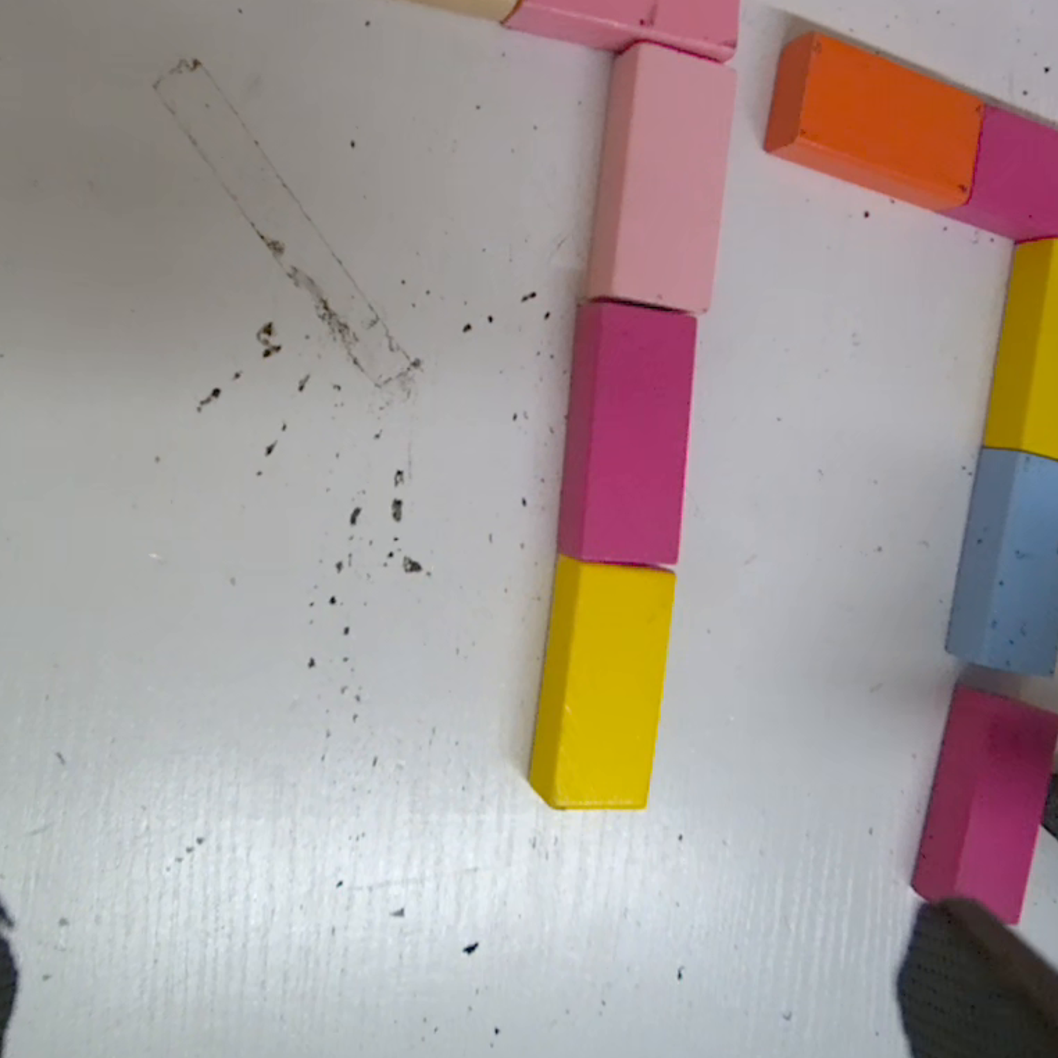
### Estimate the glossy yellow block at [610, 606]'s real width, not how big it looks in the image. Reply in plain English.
I'd say 31mm.

